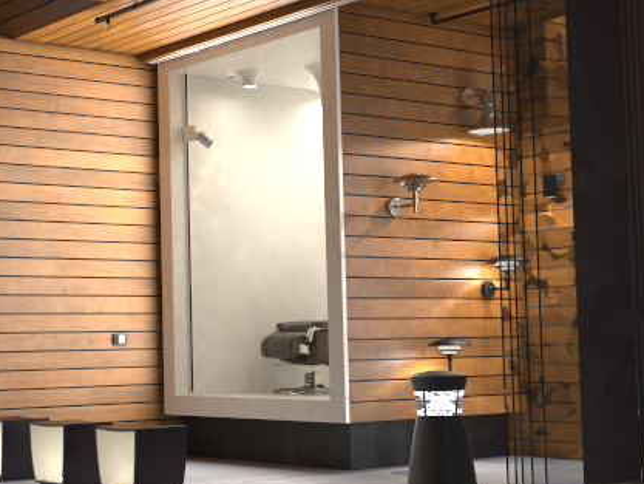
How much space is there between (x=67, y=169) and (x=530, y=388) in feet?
15.3

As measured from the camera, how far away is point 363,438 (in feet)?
29.9

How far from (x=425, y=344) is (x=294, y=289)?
1972mm

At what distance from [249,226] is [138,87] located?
1.40 metres

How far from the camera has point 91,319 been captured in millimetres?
9958

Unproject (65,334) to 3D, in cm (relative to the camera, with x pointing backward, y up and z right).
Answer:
(-980, -67, -186)

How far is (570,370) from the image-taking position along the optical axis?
6.45 m

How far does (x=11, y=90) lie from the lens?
381 inches

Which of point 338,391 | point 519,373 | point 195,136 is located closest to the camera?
point 519,373

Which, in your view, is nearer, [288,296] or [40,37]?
[40,37]

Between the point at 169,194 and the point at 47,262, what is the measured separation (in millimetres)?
1127

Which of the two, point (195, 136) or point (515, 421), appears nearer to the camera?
point (515, 421)

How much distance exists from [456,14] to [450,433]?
12.3 ft

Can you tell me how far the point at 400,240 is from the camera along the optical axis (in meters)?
9.24

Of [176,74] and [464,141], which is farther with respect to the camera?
[176,74]

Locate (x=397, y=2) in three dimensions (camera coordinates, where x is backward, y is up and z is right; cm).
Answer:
(-913, 158, 49)

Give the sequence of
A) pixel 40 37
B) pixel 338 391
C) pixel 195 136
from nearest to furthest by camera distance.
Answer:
pixel 338 391, pixel 40 37, pixel 195 136

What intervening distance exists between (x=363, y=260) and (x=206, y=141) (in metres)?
1.93

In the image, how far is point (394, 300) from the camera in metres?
9.17

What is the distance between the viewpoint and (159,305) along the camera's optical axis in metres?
10.4

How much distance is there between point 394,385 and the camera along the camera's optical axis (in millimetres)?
9103

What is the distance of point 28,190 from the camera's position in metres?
9.68

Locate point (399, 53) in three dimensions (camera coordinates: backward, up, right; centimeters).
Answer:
(-936, 127, 51)
